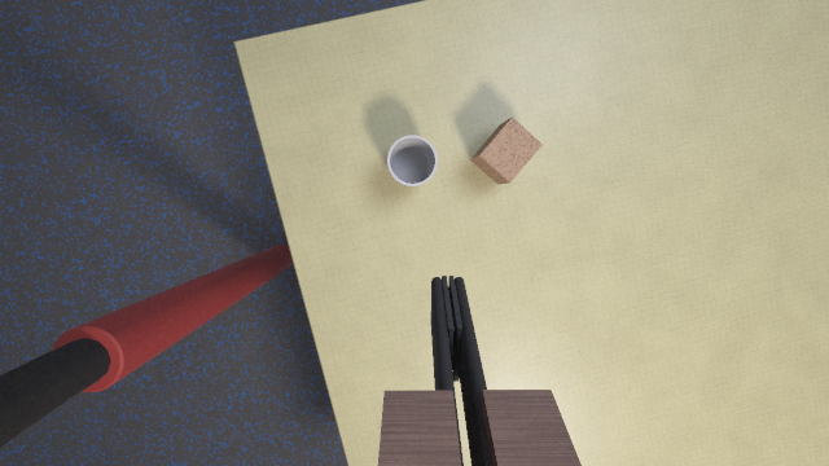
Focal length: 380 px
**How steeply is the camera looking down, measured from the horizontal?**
84°

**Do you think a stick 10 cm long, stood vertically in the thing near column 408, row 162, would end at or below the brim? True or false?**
False

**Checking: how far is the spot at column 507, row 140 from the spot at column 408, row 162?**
13 cm

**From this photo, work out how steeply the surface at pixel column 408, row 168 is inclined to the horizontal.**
0°

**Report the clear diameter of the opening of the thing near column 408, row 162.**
5 cm

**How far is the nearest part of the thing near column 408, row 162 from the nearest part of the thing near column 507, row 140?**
5 cm

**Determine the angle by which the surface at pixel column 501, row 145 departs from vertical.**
90°

